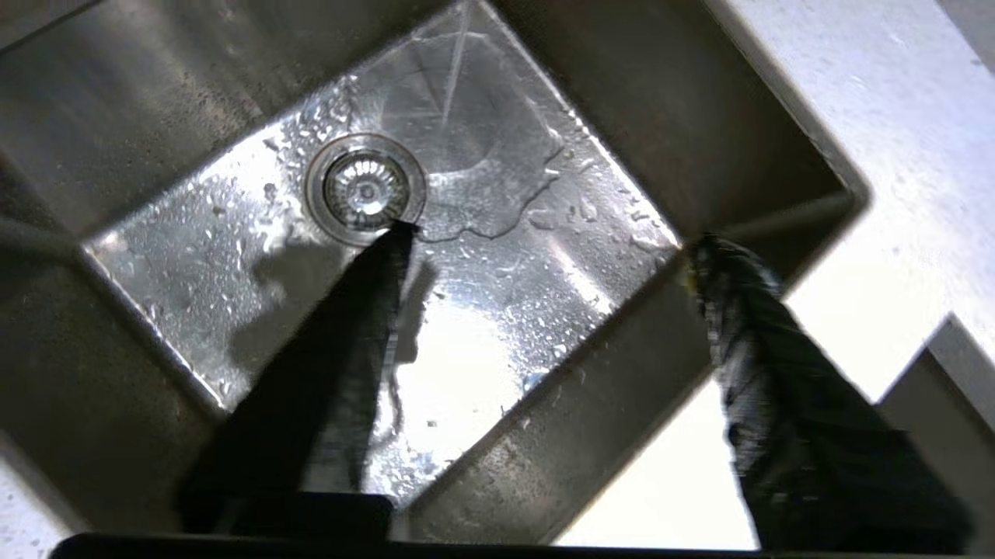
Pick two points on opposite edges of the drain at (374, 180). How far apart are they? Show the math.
Physical size ≈ 11.9 cm
Edges: (311, 212), (415, 160)
Size in the image = √((415 - 311)² + (212 - 160)²) = 116 px
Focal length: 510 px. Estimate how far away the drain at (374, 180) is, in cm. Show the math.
Distance = focal length · physical size / size in the image = 510 · 11.9 / 116 = 52.3 cm
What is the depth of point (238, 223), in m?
0.479
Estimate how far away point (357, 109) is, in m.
0.523
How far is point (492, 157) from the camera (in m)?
0.555
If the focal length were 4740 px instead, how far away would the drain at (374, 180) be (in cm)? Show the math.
Distance = focal length · physical size / size in the image = 4740 · 11.9 / 116 = 486.3 cm
